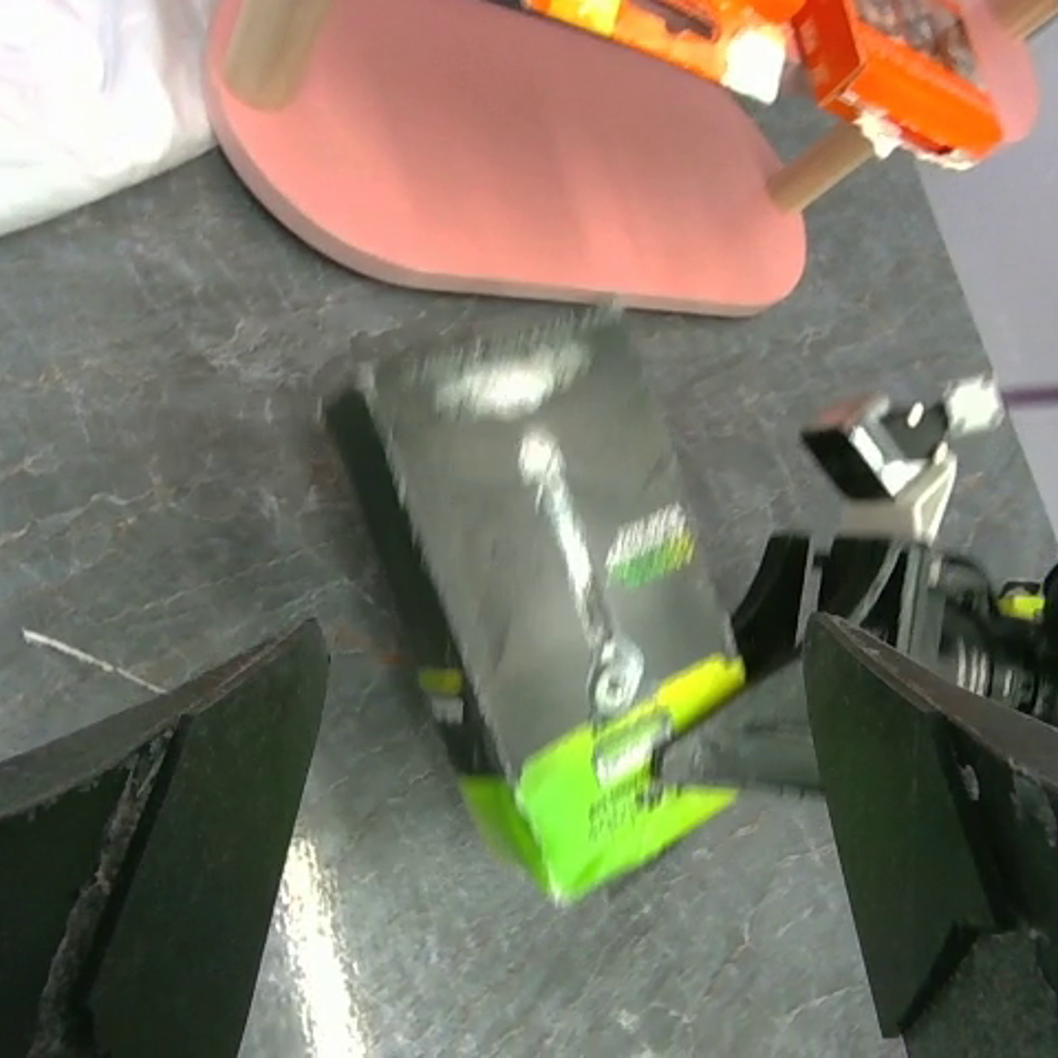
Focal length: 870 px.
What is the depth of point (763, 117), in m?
0.674
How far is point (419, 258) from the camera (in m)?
0.406
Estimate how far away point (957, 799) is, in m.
0.089
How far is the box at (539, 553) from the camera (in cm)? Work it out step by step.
Actual size ≈ 18.8 cm
Endpoints: (468, 343), (645, 860)
Size in the image = √((645 − 468)² + (860 − 343)²) = 546 px
Distance from the camera = focal length × actual size / size in the image = 870 × 18.8 / 546 = 30.0 cm
